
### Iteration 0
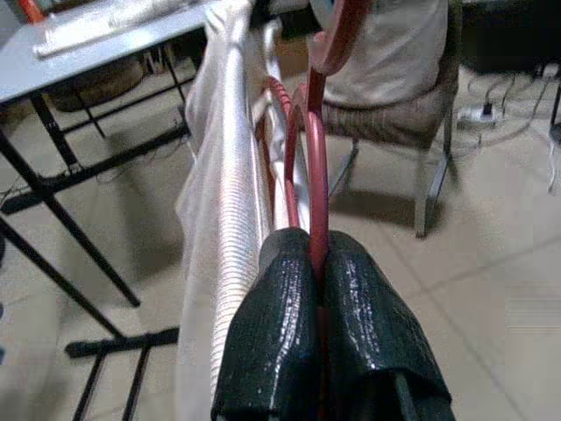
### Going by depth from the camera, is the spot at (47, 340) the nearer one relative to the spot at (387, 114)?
No.


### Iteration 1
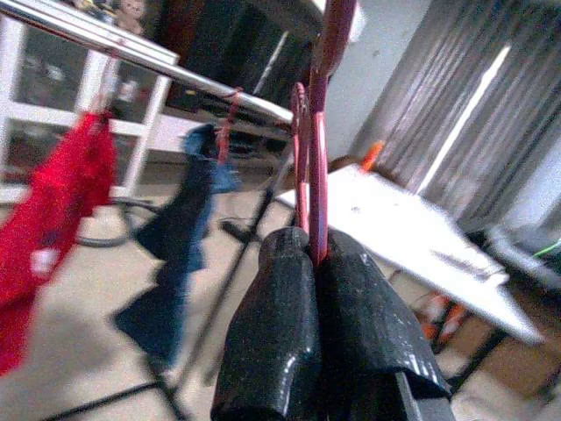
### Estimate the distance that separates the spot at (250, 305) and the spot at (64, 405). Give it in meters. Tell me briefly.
About 1.071 m apart.

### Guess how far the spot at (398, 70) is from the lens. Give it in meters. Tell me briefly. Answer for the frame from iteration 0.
About 0.810 m.


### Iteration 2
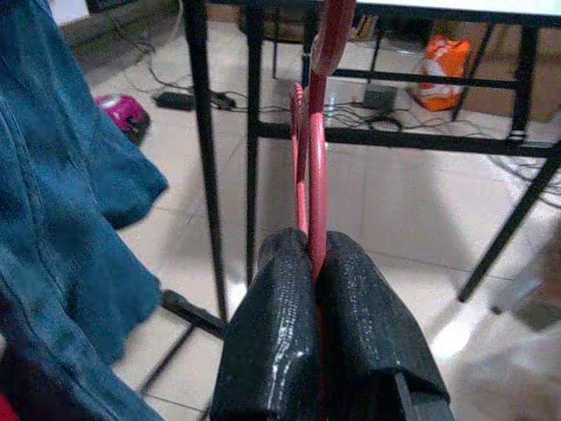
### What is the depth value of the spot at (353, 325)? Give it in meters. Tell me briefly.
Maybe 0.061 m.

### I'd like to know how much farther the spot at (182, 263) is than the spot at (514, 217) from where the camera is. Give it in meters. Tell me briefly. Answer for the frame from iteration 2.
0.184 m, approximately.

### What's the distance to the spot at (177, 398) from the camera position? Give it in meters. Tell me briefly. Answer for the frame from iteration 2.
Depth: 0.691 m.

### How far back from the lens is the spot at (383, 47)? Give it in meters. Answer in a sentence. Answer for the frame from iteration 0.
The spot at (383, 47) sits about 0.784 m away.

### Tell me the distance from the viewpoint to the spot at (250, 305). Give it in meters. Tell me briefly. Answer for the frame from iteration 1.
Looks like 0.066 m.

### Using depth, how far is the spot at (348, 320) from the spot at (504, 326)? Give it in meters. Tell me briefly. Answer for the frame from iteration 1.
roughly 0.946 m

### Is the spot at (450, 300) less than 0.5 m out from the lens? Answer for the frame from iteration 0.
No.

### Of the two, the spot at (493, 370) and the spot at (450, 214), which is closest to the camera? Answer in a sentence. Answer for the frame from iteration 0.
Pretty sure it's the spot at (493, 370).

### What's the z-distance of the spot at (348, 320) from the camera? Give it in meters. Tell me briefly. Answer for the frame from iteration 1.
Looks like 0.061 m.

